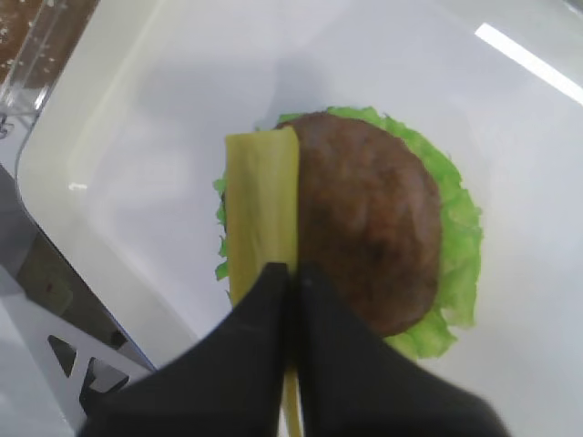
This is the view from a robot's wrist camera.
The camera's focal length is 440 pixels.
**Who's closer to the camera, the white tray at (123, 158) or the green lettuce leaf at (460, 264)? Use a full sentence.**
Looking at the white tray at (123, 158) and the green lettuce leaf at (460, 264), the camera sits closer to the green lettuce leaf.

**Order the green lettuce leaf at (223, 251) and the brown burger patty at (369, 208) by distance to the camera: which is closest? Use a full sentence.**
In the comparison between the green lettuce leaf at (223, 251) and the brown burger patty at (369, 208), the closer to the camera is the brown burger patty.

